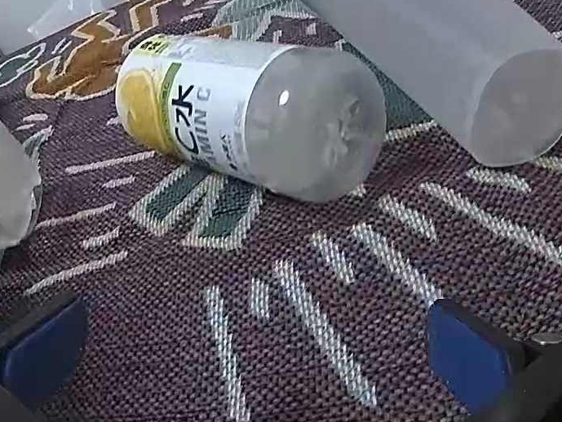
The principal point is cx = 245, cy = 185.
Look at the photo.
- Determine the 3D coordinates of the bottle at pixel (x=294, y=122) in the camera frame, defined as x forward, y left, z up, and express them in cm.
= (22.8, -1.7, 1.5)
